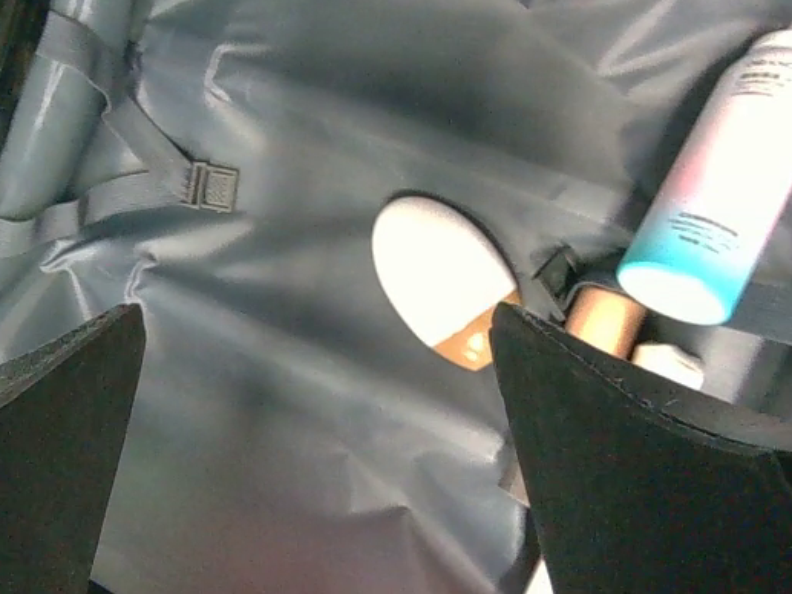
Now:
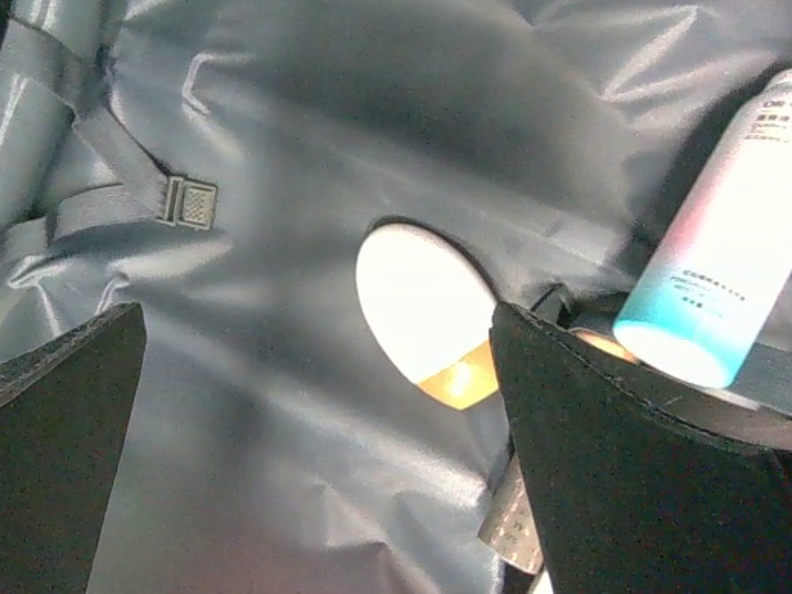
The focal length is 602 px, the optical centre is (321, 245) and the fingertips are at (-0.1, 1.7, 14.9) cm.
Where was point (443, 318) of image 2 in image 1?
[456, 284]
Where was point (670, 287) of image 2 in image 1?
[668, 228]
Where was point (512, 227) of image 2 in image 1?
[518, 193]
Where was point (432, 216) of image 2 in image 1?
[442, 188]
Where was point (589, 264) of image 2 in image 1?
[592, 223]
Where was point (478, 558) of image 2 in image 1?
[500, 512]
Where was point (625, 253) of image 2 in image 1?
[626, 212]
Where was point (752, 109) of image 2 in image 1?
[736, 71]
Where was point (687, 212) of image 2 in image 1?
[682, 164]
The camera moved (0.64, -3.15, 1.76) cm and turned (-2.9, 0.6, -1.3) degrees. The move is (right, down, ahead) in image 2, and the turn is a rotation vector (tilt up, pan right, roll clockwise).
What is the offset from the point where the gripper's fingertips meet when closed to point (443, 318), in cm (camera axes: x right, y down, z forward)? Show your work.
Same point in image 1: (456, 284)
Lens distortion: small
With the camera's turn undone = (456, 284) rotated by (2.9, -0.6, 1.3) degrees = (449, 256)
Disparity in y = 256 - 318 = -62 px
Pixels from centre = 256 - 245 = 11 px
Depth = (focal length × move down - pixels from centre × move ahead) / disparity = (602 × (-3.15) - 11 × 1.76) / (-62) = (-1896.3 - 19.36) / (-62) = -1915.66 / (-62) = 30.9 cm
Right of the camera = (x - centre x) × depth / focal length = (443 - 321) × 30.9 / 602 = 6.3 cm
Down from the camera = (y - centre y) × depth / focal length = (318 - 245) × 30.9 / 602 = 3.7 cm
Offset = (right, down, depth) - fingertips = (6.3, 3.7, 30.9) - (-0.1, 1.7, 14.9) = (6.4, 2.0, 16.0) cm
Between the fingers? no
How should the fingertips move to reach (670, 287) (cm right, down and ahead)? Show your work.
Same point in image 1: (668, 228)
Lens distortion: small
With the camera's turn undone = (668, 228) rotated by (2.9, -0.6, 1.3) degrees = (661, 205)
Disparity in y = 205 - 287 = -82 px
Pixels from centre = 205 - 245 = -40 px
Depth = (focal length × move down - pixels from centre × move ahead) / disparity = (602 × (-3.15) - (-40) × 1.76) / (-82) = (-1896.3 - (-70.4)) / (-82) = -1825.9 / (-82) = 22.3 cm
Right of the camera ≈ 13.1 cm
Down from the camera ≈ 1.6 cm
Offset = (right, down, depth) - fingertips = (13.1, 1.6, 22.3) - (-0.1, 1.7, 14.9) = (13.2, -0.1, 7.4) cm
Between the fingers? no
